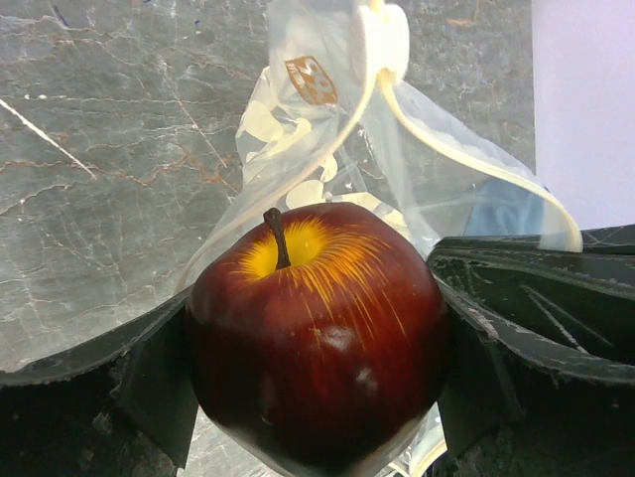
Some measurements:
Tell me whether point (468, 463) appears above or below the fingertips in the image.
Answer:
Below
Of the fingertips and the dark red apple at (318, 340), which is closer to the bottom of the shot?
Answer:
The dark red apple at (318, 340)
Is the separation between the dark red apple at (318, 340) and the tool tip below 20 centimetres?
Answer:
Yes
